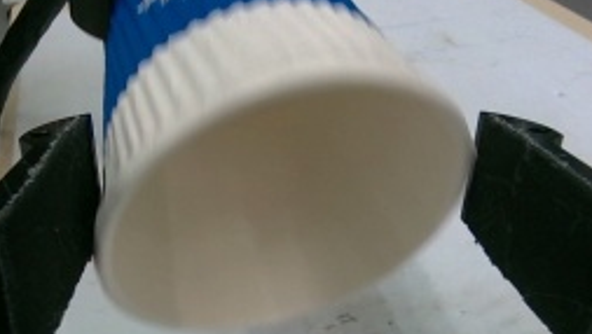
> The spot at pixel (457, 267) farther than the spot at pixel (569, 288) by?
19.8 cm behind.
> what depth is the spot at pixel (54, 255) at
Roughly 7.9 cm.
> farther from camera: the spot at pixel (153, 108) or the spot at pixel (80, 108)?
I think the spot at pixel (80, 108).
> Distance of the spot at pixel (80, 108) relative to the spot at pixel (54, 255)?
Roughly 32.0 cm in a straight line.
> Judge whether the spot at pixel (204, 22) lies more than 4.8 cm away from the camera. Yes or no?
Yes.
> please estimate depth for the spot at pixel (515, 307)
Somewhere near 26.4 cm.
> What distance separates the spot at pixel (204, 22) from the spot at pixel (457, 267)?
Around 22.4 cm.
